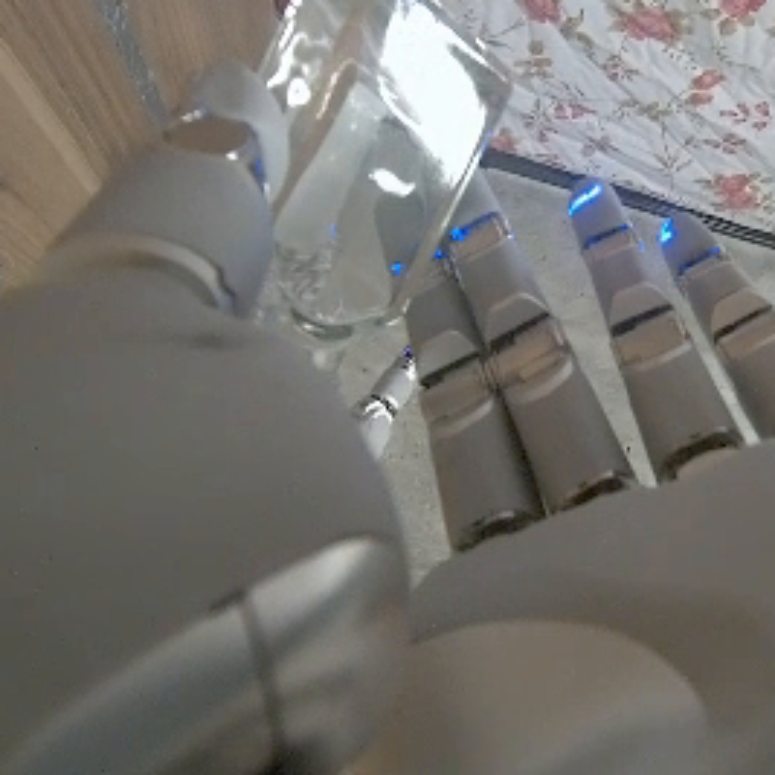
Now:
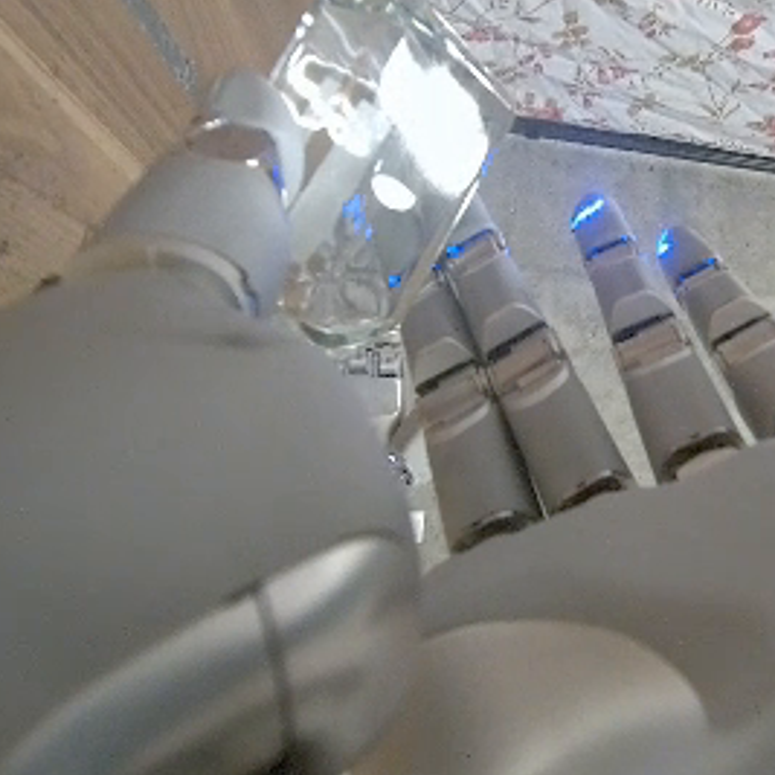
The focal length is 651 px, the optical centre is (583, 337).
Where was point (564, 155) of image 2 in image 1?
[513, 188]
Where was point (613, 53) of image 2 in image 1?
[574, 90]
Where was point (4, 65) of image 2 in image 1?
out of view
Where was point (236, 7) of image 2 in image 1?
out of view
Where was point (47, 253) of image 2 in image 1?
out of view
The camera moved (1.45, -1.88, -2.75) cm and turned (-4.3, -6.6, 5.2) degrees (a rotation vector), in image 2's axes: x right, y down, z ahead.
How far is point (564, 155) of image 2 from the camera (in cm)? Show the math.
Match in image 1: (513, 188)
Lens distortion: small, but non-square pixels can throw off triangulation
Depth ~ 105.6 cm
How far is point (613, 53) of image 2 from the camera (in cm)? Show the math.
Match in image 1: (574, 90)
Lens distortion: small, but non-square pixels can throw off triangulation
Depth ~ 80.6 cm
